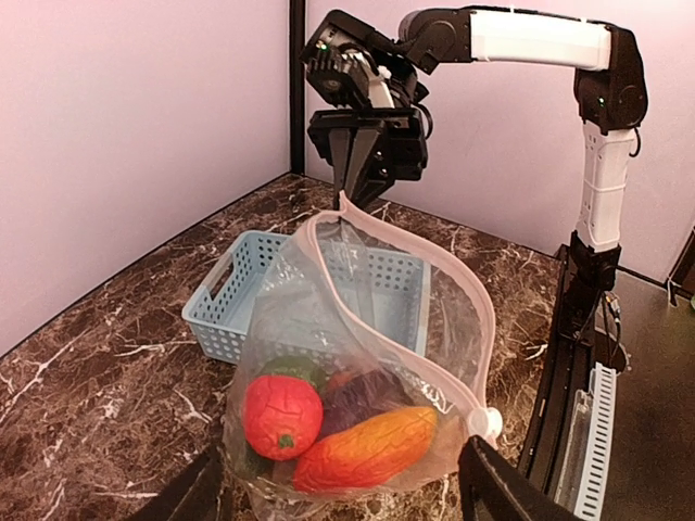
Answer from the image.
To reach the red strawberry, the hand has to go left.
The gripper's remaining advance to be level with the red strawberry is 10.7 centimetres.
